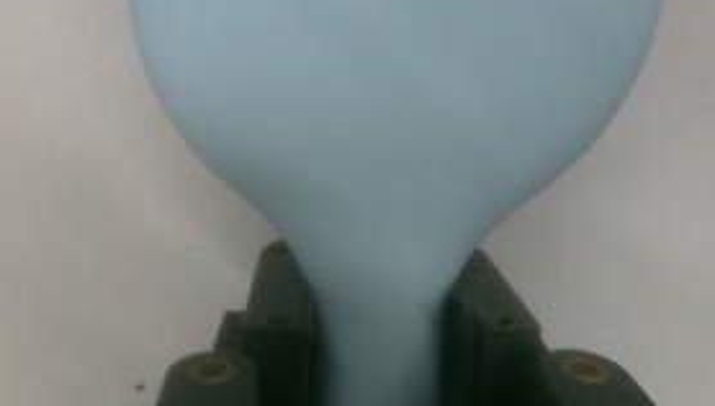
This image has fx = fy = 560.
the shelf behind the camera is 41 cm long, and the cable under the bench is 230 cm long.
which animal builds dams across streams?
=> a beaver
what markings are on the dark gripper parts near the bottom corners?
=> there's a brownish-gold ring on each side.
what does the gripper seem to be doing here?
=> holding a pale blue object
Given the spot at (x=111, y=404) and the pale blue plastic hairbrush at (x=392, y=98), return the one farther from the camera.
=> The spot at (x=111, y=404)
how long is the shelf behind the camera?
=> 41 cm
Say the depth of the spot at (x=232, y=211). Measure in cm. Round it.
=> 15 centimetres
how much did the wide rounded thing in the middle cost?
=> can't tell from the photo
